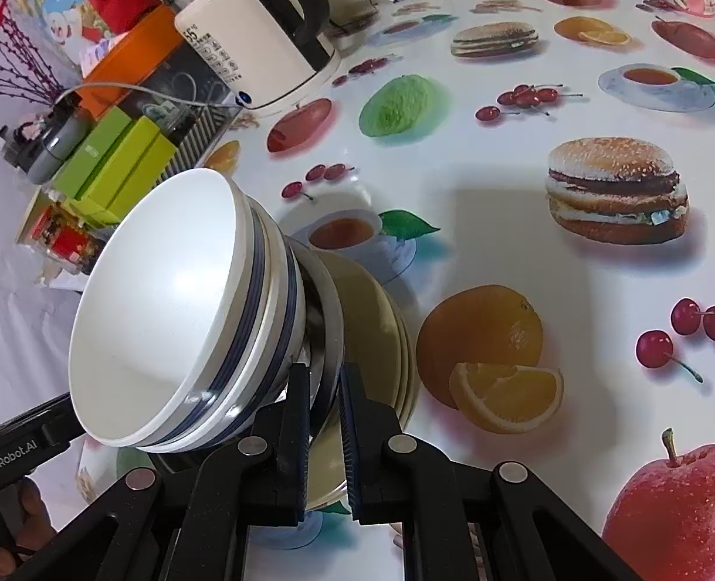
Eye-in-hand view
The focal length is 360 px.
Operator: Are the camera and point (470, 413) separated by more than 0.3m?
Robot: No.
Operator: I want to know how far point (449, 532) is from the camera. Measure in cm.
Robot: Somewhere near 5.3cm.
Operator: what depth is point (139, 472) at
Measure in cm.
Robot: Looks like 6.0cm.
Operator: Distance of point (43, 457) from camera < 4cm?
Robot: No.
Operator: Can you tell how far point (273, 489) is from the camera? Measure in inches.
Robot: Estimated at 2.6in.
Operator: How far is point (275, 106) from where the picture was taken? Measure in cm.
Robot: Point (275, 106) sits about 39.1cm away.
